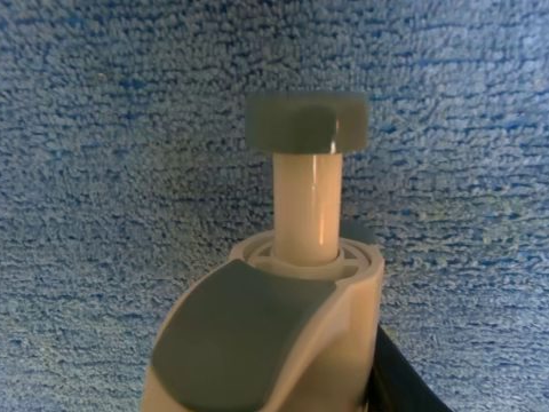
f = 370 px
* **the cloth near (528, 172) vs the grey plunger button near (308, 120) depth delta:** 23 mm
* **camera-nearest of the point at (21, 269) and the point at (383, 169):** the point at (383, 169)
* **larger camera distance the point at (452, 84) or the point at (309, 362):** the point at (452, 84)
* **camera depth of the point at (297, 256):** 71 mm
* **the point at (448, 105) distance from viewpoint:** 82 mm
